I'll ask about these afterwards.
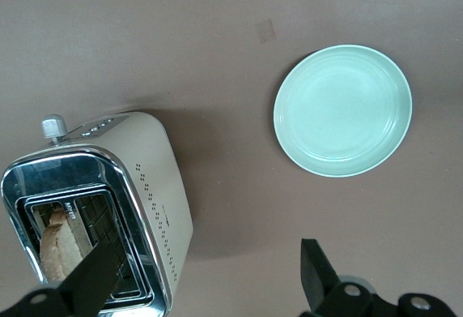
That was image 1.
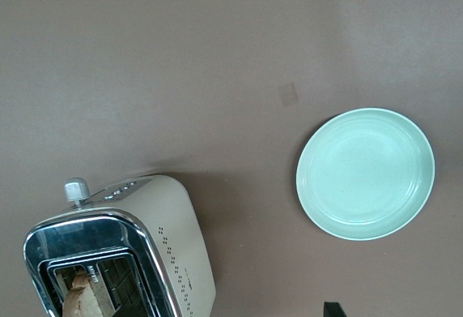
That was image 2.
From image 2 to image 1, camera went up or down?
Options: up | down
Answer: down
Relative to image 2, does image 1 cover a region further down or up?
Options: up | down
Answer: down
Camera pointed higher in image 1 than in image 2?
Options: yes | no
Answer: no
